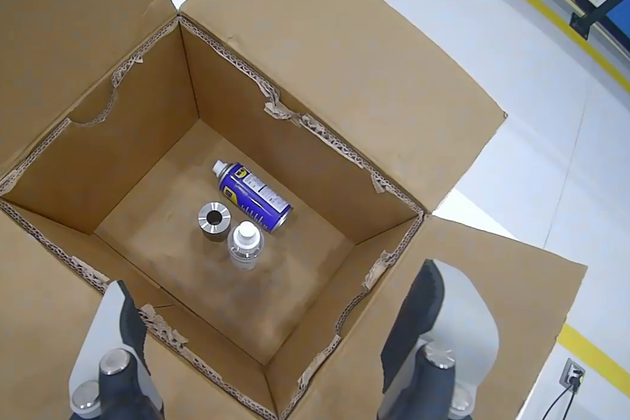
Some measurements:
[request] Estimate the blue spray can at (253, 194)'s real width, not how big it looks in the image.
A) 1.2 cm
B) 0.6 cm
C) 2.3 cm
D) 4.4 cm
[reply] D
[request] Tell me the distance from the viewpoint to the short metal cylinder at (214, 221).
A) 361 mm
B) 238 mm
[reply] A
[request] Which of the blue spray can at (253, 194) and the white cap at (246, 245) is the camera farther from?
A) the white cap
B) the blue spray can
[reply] B
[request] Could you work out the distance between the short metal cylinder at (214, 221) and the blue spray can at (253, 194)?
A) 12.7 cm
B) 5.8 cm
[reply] B
